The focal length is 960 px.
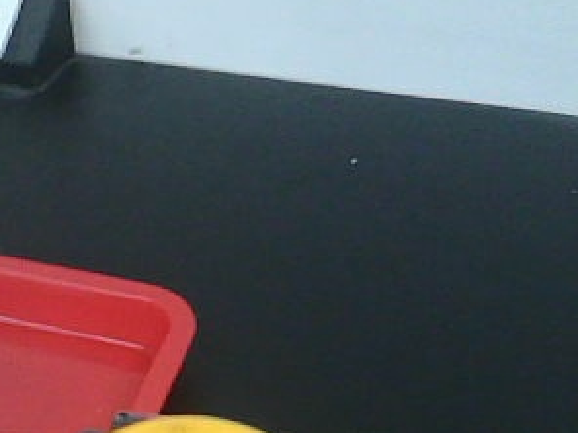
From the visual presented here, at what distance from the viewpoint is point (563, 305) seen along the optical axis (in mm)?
619

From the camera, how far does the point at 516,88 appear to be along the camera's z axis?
2.757ft

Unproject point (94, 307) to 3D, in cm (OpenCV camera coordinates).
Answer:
(-11.2, 5.2, 54.6)

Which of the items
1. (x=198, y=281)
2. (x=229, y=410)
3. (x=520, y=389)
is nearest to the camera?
(x=229, y=410)

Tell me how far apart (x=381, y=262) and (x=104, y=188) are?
20.8 cm

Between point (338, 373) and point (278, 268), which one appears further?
point (278, 268)

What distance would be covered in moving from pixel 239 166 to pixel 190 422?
626mm

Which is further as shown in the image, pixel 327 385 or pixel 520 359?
pixel 520 359

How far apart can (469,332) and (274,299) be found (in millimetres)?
118

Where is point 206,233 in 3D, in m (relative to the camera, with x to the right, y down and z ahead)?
(-0.057, 0.011, 0.658)

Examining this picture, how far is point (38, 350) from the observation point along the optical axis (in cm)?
54.0

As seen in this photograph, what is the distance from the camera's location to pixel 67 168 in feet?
2.36

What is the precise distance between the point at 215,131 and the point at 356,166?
11.9cm

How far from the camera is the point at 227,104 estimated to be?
32.47 inches

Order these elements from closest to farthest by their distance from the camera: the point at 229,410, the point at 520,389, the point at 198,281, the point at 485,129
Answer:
the point at 229,410 → the point at 520,389 → the point at 198,281 → the point at 485,129

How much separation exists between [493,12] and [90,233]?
38.0 centimetres

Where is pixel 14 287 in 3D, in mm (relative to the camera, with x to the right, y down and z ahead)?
(-160, 41, 550)

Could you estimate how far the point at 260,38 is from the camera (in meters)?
0.86

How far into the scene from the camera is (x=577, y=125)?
0.83 meters

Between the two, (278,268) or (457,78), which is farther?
(457,78)

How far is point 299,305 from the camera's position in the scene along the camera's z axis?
0.60 meters

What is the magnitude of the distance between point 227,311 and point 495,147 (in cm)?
30.4

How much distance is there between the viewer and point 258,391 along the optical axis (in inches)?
20.79
